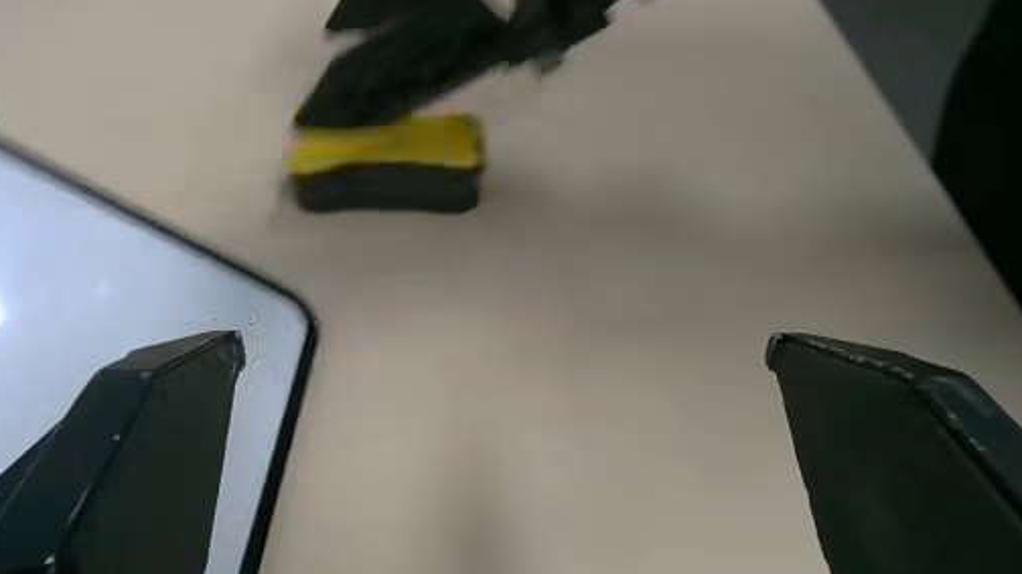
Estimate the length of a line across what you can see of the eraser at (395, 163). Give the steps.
Physical size: about 6.9 cm
Edge pixels: (286, 163), (483, 163)
Size in the image = 483 - 286 = 197 px
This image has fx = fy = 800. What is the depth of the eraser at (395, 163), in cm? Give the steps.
Depth = focal length * physical size / size in the image = 800 * 6.9 / 197 = 28.0 cm
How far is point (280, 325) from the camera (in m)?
0.245
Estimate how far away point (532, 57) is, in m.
0.249
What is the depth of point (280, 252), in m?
0.266
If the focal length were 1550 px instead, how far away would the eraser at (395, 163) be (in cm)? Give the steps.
Depth = focal length * physical size / size in the image = 1550 * 6.9 / 197 = 54.3 cm
